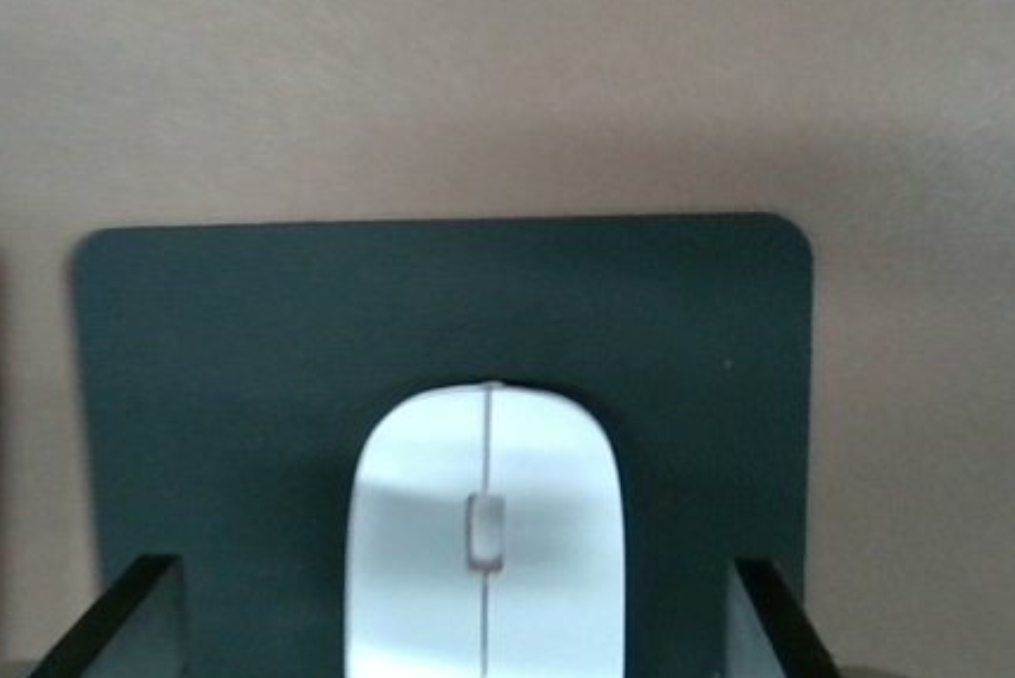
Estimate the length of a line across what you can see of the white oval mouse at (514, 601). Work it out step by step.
Physical size ≈ 5.7 cm
Edge pixels: (345, 601), (623, 601)
Size in the image = 623 − 345 = 278 px
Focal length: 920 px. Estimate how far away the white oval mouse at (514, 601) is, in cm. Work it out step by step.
Distance from the camera = focal length × physical size / size in the image = 920 × 5.7 / 278 = 18.9 cm
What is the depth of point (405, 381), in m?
0.20
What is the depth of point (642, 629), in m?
0.21
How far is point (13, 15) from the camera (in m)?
0.19
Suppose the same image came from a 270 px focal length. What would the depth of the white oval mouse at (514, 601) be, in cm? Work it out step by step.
Distance from the camera = focal length × physical size / size in the image = 270 × 5.7 / 278 = 5.5 cm
